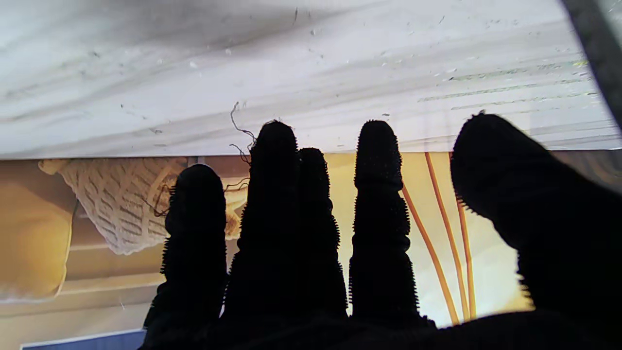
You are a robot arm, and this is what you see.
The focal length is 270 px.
Given point (146, 231) and point (164, 26), the farther one from the lens is point (146, 231).
Point (46, 112) has a depth from the camera of 244 millimetres.
In camera coordinates, point (168, 126) has a depth of 304 millimetres.
From where the picture was taken, point (469, 98) is about 281 millimetres away.
